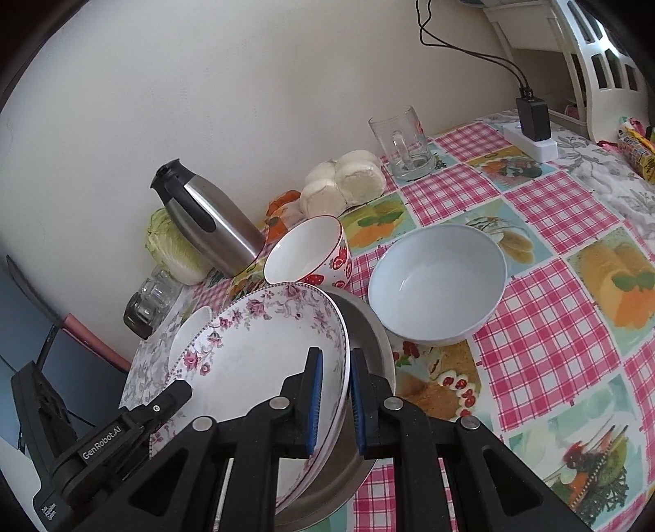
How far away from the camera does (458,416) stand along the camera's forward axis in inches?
6.00

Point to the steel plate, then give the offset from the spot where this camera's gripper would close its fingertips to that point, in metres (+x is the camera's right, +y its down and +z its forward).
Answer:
(369, 340), offset (0.024, -0.001, 0.041)

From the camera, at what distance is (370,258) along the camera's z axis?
1.021 ft

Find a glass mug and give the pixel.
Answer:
(403, 143)

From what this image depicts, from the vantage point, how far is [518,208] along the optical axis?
0.746 ft

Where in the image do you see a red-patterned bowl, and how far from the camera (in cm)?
(307, 254), 33.3 cm

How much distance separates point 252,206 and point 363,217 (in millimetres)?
365

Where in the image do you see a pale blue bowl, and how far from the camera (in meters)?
(438, 282), 0.206 meters

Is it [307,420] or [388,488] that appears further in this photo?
[388,488]

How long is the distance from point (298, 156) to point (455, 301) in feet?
1.62

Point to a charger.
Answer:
(532,123)

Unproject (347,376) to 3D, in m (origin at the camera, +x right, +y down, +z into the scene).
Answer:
(0.006, 0.035, 0.097)

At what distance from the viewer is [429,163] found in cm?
35.8

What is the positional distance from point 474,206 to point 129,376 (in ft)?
3.02

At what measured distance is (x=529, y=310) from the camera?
0.17 metres

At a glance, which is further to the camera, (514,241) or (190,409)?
(514,241)

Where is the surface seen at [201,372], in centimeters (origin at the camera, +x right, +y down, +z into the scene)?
(-11.3, 7.2, 18.8)

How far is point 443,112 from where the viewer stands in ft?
1.43

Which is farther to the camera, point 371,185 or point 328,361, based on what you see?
point 371,185

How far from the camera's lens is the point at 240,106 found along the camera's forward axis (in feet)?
1.38

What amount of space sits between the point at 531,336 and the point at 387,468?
15.5 centimetres

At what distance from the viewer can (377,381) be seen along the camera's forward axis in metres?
0.09
